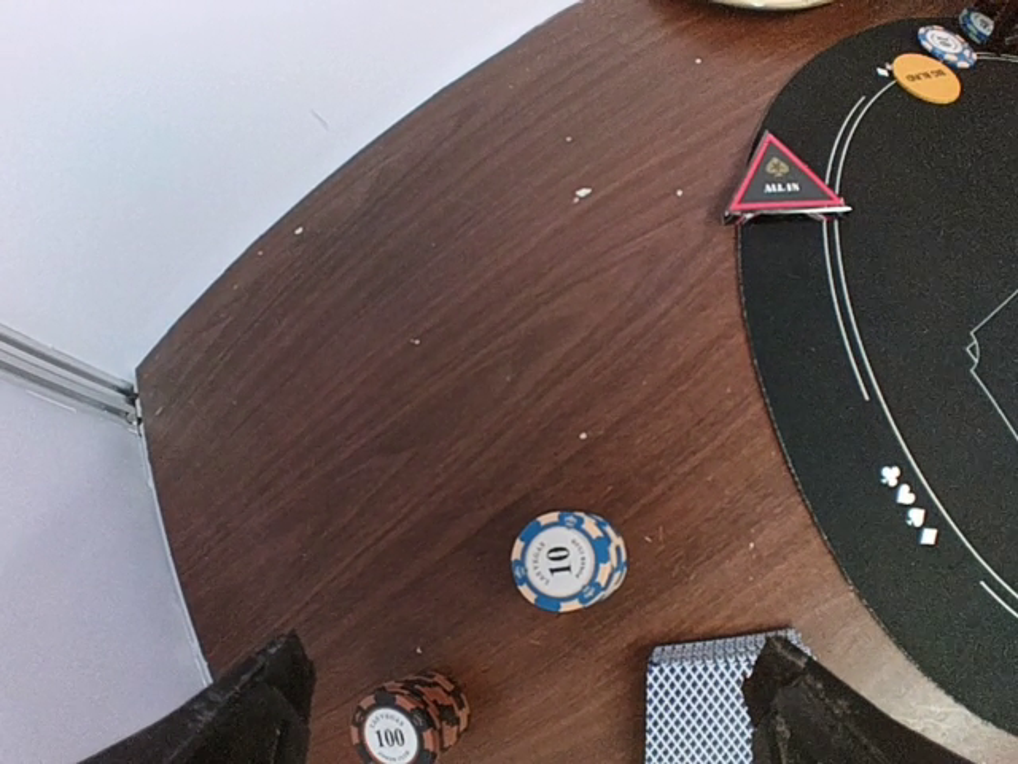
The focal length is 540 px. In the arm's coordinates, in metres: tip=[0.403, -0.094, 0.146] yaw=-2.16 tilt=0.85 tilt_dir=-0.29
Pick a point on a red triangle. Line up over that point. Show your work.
Red triangle: at (824, 198)
Going straight down, the gripper lands at: (628, 632)
Error right in the image: about 0.120 m
Error up in the image: about 0.195 m
Image right, in the arm's axes = (cos(yaw), sin(yaw)) = (cos(-2.16), sin(-2.16)) = (-0.556, -0.831)
Image up, in the arm's axes = (-sin(yaw), cos(yaw)) = (0.831, -0.556)
Move = error right * image right + error up * image up = 0.120 * (-0.556, -0.831) + 0.195 * (0.831, -0.556) = (0.095, -0.208) m
Target = tip + move = (0.403, -0.094) + (0.095, -0.208) = (0.498, -0.302) m
Length of the move = sqrt(0.095^2 + (-0.208)^2) = 0.229 m
Already lined up (within 0.02 m)? 0.229 >= 0.02, so no
